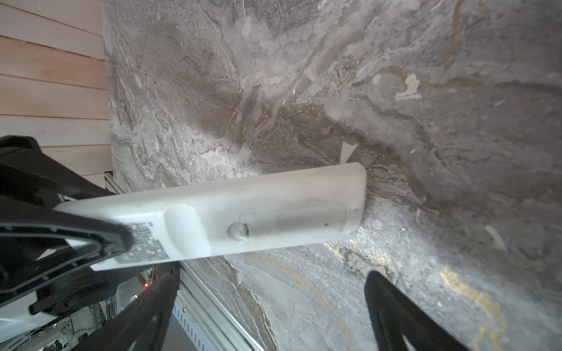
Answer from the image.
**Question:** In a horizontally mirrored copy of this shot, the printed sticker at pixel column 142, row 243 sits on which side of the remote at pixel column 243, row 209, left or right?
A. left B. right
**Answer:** B. right

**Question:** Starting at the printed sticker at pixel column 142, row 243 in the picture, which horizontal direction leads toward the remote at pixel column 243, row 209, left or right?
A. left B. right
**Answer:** B. right

